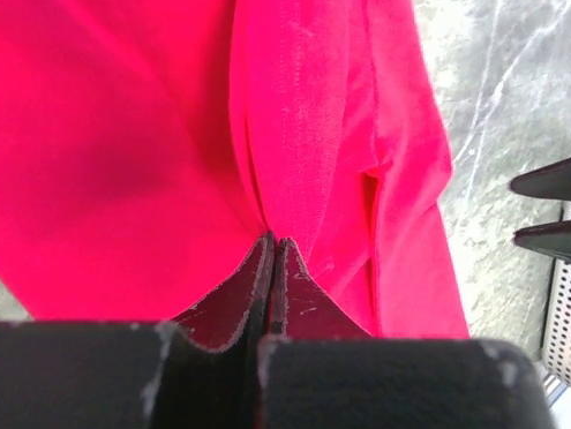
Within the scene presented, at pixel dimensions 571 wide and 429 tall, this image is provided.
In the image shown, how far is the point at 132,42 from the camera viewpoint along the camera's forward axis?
0.562 ft

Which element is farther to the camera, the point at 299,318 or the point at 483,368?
the point at 299,318

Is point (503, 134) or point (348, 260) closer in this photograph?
point (348, 260)

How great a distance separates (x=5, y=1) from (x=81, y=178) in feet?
0.213

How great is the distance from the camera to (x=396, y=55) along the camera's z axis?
0.869 feet

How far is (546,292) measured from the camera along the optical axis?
565mm

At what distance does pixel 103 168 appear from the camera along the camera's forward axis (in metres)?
0.181

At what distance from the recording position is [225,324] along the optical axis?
8.0 centimetres

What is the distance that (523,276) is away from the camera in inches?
19.91

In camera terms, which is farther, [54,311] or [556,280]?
[556,280]

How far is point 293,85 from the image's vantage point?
0.196 meters

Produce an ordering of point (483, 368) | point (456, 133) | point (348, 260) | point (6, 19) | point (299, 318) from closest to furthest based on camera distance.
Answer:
1. point (483, 368)
2. point (299, 318)
3. point (6, 19)
4. point (348, 260)
5. point (456, 133)

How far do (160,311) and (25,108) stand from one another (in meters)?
0.105

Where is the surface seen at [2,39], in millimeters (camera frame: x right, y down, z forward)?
(-92, -57, 146)

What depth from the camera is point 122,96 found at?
0.175m

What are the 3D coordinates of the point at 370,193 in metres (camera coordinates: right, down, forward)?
(0.052, -0.013, 0.276)

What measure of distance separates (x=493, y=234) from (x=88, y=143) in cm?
38.0

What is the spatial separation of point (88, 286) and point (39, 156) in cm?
5.8

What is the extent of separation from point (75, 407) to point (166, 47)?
0.566 ft

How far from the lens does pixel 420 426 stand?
30mm

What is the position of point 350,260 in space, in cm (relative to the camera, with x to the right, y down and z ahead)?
(4.0, 2.8, 28.1)

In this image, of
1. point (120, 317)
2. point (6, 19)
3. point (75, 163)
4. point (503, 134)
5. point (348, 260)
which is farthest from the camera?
point (503, 134)

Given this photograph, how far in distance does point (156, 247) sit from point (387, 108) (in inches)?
6.21
